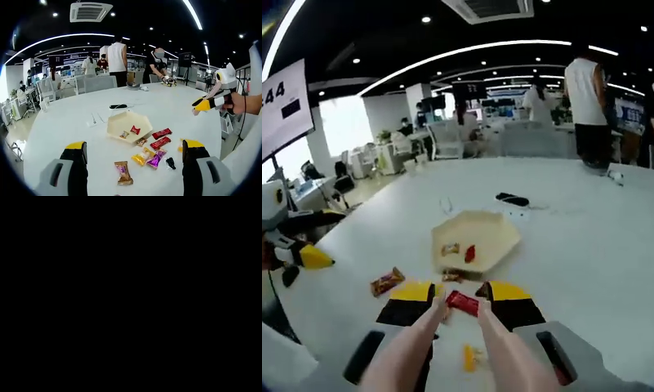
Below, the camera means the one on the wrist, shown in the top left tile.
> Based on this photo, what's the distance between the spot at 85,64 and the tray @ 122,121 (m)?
2.270 meters
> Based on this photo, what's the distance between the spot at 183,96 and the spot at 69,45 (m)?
5.786 meters
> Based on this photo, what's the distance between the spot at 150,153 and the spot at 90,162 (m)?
0.216 meters
